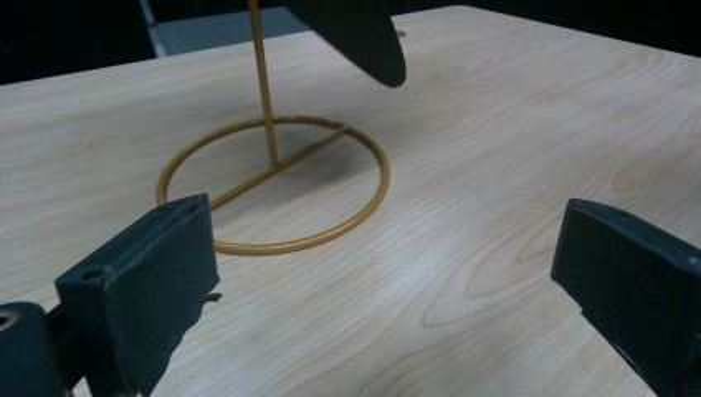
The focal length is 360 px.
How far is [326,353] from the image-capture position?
0.154 m

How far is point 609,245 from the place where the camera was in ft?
0.247

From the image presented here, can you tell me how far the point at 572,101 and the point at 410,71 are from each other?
172mm

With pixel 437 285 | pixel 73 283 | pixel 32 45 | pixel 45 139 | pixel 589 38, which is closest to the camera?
pixel 73 283

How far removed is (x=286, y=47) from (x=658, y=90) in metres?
0.441

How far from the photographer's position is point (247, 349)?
0.155 metres

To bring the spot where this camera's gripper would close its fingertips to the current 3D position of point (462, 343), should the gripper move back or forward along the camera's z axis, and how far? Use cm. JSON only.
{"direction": "forward", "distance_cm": 4.3}

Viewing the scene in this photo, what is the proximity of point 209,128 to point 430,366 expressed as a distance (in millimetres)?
263

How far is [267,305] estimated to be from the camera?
173 millimetres

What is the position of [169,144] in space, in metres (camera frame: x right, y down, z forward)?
(-0.148, -0.044, 0.293)

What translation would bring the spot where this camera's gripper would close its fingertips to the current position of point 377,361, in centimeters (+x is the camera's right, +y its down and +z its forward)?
(0.2, 6.1, 3.7)

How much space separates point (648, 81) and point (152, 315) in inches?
20.05

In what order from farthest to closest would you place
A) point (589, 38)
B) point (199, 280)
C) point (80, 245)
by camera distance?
1. point (589, 38)
2. point (80, 245)
3. point (199, 280)

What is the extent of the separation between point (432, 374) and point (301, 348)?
56mm

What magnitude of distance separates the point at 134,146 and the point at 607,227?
12.59 inches

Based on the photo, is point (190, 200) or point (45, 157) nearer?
point (190, 200)

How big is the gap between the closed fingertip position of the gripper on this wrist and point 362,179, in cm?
14.0

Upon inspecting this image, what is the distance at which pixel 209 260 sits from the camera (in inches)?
3.39

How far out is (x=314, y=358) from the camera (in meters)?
0.152

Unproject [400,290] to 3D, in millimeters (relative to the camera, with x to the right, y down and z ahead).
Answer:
(25, 45, 179)

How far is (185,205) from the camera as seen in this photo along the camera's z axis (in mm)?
82

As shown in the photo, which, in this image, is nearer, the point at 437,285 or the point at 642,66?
the point at 437,285

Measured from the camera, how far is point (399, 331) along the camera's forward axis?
0.529 feet

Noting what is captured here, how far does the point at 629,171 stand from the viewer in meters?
0.258

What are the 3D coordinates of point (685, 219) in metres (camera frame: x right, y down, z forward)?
(0.204, 0.012, 0.217)

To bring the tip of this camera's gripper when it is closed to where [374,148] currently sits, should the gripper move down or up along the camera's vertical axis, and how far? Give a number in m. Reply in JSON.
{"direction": "up", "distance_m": 0.047}

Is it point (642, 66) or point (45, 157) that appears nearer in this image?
point (45, 157)
